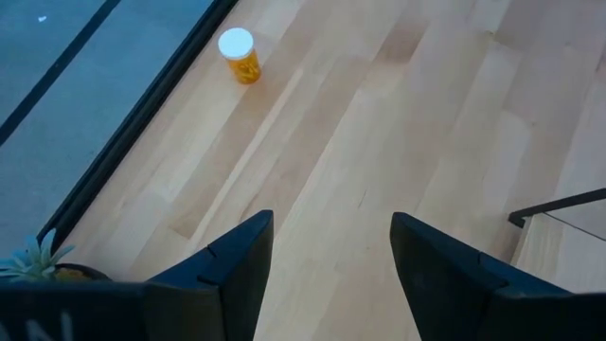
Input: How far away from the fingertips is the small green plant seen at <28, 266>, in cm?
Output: 35.9 cm.
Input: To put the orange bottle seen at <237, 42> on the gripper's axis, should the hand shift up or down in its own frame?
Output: Up.
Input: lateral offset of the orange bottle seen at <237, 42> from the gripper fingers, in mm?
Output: Left by 99 mm.
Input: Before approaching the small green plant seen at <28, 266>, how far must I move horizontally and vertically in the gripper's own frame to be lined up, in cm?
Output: Left by 29.1 cm / down by 13.8 cm.
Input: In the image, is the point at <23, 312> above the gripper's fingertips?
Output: No.
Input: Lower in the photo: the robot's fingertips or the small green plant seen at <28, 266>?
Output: The small green plant seen at <28, 266>.
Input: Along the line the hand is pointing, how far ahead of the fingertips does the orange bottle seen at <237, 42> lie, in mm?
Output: 329 mm.
